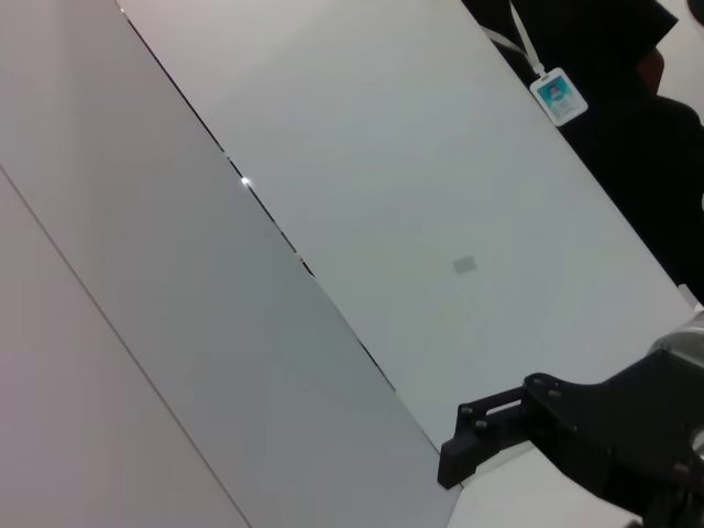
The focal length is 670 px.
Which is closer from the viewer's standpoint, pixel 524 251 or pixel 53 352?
pixel 53 352

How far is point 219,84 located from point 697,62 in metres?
1.138

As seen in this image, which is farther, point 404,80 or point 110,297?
point 404,80

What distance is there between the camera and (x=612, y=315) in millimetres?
900

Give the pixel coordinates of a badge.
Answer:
(559,95)

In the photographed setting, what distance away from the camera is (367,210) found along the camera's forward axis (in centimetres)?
98.2

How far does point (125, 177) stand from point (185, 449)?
1.146ft

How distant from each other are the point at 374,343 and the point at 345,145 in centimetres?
29.8

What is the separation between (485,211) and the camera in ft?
3.057

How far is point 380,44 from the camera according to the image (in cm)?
94.3

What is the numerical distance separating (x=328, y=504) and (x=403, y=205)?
16.89 inches

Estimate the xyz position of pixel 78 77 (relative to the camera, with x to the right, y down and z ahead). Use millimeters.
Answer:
(-334, -239, 851)

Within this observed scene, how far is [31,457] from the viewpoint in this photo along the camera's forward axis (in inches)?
20.06

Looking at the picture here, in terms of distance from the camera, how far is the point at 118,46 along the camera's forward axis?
0.966 m

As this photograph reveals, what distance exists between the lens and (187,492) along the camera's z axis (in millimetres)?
602

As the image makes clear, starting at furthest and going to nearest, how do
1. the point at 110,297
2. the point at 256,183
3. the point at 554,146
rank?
1. the point at 256,183
2. the point at 554,146
3. the point at 110,297

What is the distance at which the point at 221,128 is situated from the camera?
3.368ft

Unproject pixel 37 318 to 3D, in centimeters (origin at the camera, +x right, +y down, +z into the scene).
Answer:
(-26.7, 4.5, 59.0)
